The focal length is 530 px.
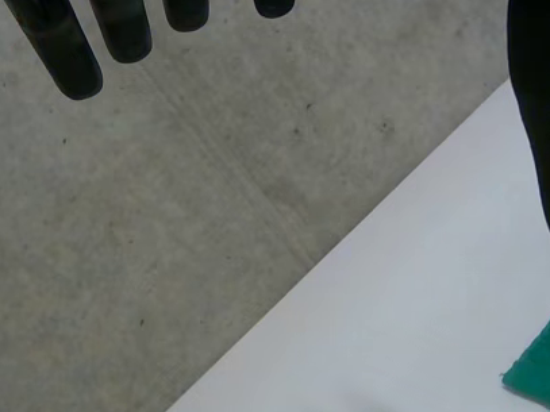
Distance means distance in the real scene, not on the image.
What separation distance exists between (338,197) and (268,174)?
0.10 m

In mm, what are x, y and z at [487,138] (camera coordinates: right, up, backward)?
(268, 85, -663)

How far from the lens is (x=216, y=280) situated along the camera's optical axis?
2.184ft

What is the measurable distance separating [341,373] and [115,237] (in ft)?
1.06

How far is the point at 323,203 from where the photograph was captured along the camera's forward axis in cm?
71.8

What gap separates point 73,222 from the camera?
0.61m

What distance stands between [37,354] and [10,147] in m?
0.23

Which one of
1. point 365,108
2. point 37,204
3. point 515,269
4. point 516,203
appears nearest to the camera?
point 515,269

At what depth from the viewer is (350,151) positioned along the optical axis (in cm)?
73.5

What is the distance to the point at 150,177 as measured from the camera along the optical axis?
0.64 metres

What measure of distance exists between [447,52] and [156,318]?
0.57 m

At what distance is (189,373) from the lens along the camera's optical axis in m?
0.65

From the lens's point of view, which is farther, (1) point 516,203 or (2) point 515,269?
(1) point 516,203

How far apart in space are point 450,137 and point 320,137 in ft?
0.67

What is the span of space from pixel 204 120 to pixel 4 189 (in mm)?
241

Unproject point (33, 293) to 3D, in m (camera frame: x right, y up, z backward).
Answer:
(-0.271, -0.099, -0.596)

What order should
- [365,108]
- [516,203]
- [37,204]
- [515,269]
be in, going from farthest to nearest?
[365,108], [37,204], [516,203], [515,269]

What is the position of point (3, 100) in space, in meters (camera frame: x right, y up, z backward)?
(-0.301, 0.117, -0.594)

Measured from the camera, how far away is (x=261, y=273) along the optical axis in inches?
27.00

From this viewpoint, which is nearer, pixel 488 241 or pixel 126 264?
pixel 488 241

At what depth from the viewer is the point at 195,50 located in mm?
668

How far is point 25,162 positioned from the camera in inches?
23.55

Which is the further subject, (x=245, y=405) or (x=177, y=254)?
(x=177, y=254)
